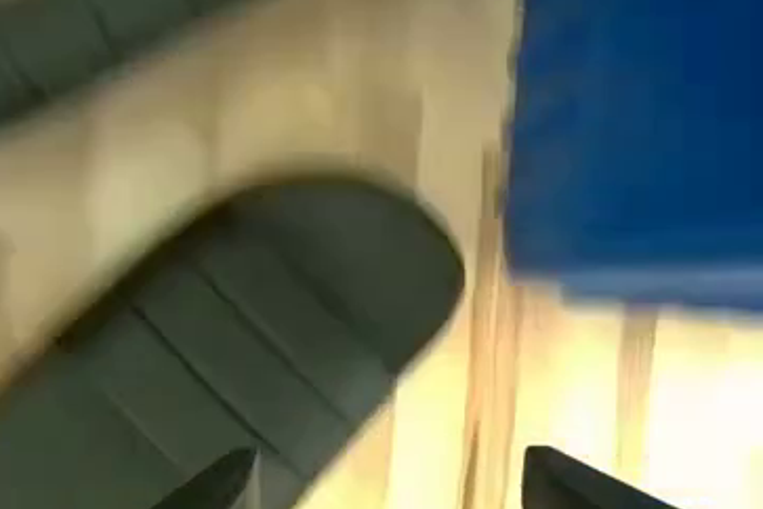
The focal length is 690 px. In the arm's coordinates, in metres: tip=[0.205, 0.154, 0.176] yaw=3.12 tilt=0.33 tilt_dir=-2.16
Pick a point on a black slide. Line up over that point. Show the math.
Black slide: pixel (246, 348)
Going straight down, the gripper lands at: (305, 377)
Offset right in the image ≈ -0.019 m
Offset up in the image ≈ 0.011 m
Image right, in the arm's axes = (cos(yaw), sin(yaw)) = (cos(3.12), sin(3.12)) = (-1.000, 0.022)
Image up, in the arm's axes = (-sin(yaw), cos(yaw)) = (-0.022, -1.000)
Move = offset right · image right + offset up · image up = -0.019 · (-1.000, 0.022) + 0.011 · (-0.022, -1.000) = (0.019, -0.011) m
Target = tip + move = (0.205, 0.154) + (0.019, -0.011) = (0.224, 0.143) m
Length of the move = √(0.019² + (-0.011)²) = 0.022 m
Lined up already (within 0.02 m)? 0.022 ≥ 0.02, so no
